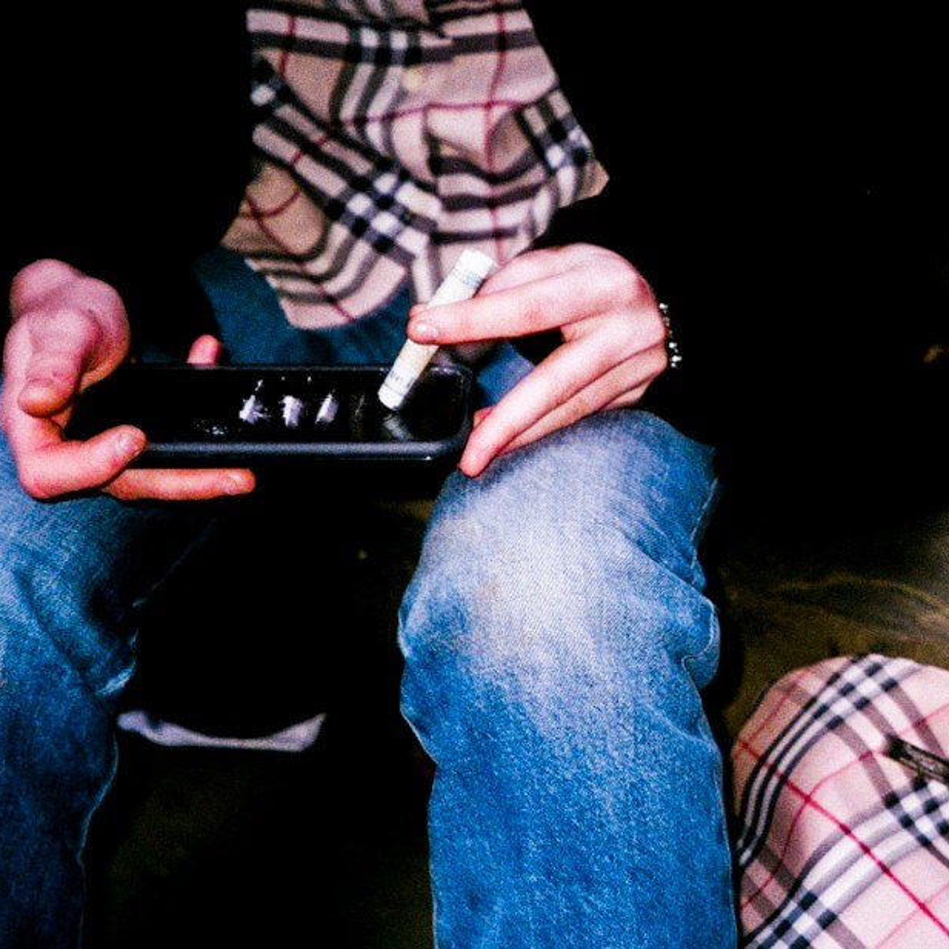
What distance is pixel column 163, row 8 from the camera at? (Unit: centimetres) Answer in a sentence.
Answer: Pixel column 163, row 8 lies at roughly 43.1 cm from the camera.
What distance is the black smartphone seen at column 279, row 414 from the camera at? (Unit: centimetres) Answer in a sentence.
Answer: The black smartphone seen at column 279, row 414 lies at roughly 38.8 cm from the camera.
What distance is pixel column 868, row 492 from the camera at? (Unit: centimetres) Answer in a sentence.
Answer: Pixel column 868, row 492 lies at roughly 55.1 cm from the camera.
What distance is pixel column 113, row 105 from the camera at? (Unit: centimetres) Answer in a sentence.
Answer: Pixel column 113, row 105 lies at roughly 44.1 cm from the camera.
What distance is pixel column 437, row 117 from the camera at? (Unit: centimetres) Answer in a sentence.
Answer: Pixel column 437, row 117 lies at roughly 44.4 cm from the camera.
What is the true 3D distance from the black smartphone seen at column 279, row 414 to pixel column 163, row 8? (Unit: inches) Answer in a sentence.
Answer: In the real scene, the black smartphone seen at column 279, row 414 and pixel column 163, row 8 are separated by 7.4 in, point to point.
